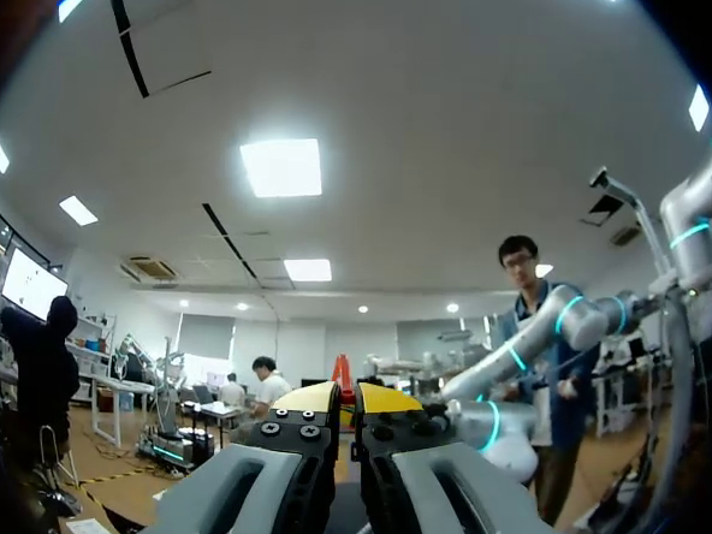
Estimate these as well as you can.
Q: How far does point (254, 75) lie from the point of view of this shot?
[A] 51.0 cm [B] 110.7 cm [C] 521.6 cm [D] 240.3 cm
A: B
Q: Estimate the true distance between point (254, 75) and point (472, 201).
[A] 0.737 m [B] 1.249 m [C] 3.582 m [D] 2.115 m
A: D
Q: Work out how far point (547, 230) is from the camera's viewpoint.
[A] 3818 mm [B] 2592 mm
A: B
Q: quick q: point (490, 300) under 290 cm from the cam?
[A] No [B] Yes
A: A
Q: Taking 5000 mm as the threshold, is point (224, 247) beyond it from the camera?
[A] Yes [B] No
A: B
